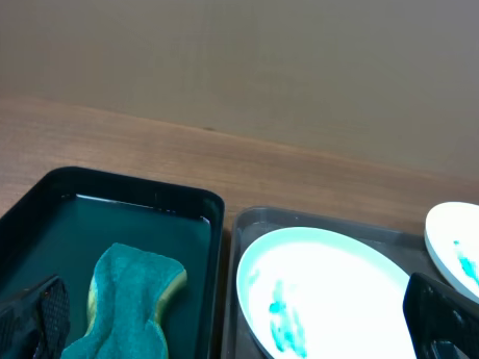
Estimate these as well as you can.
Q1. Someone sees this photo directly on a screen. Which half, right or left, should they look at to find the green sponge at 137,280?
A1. Left

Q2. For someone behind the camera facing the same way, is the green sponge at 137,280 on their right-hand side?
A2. No

